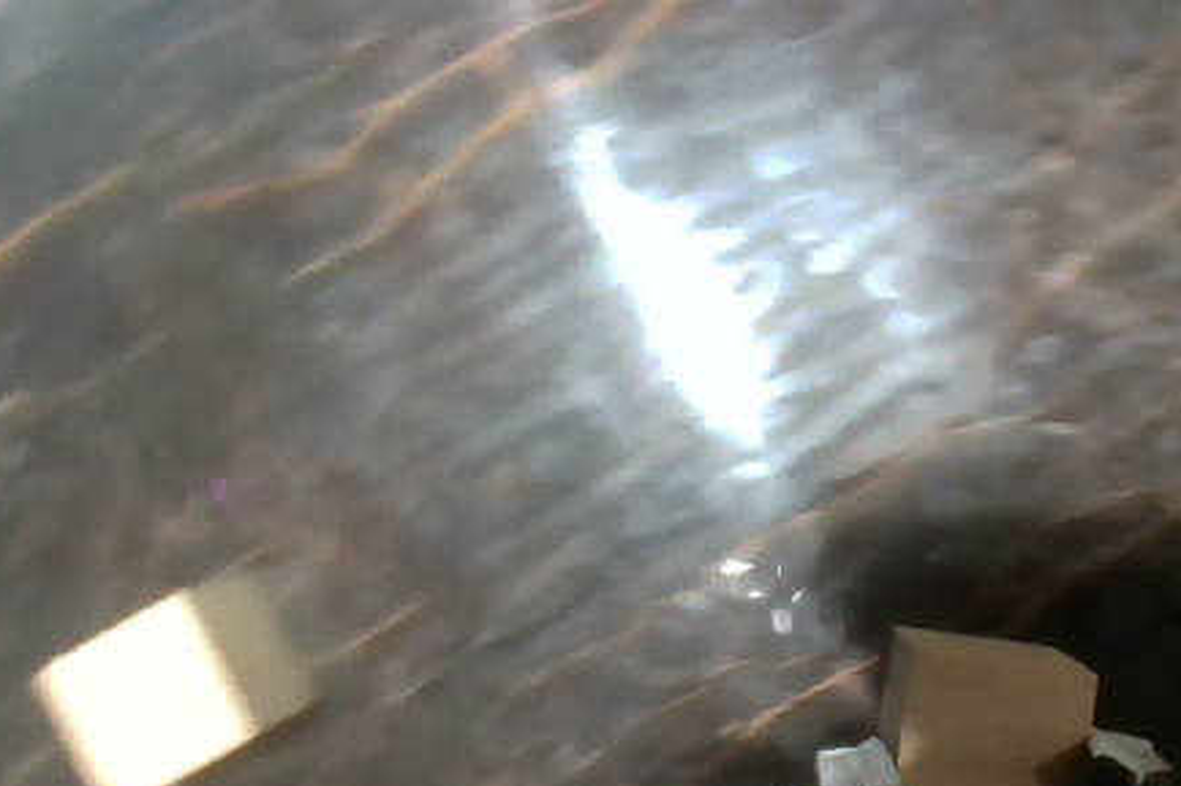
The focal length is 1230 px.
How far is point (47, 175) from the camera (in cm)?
25.2
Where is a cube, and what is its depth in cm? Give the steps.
Location: (183, 681)
Opposite edges: (134, 615), (213, 761)
Apparent size = √((213 − 134)² + (761 − 615)²) = 166 px
Actual size ≈ 3.0 cm
Depth = focal length × actual size / apparent size = 1230 × 3.0 / 166 = 22.2 cm
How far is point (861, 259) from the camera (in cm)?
25.2
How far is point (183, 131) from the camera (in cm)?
25.1
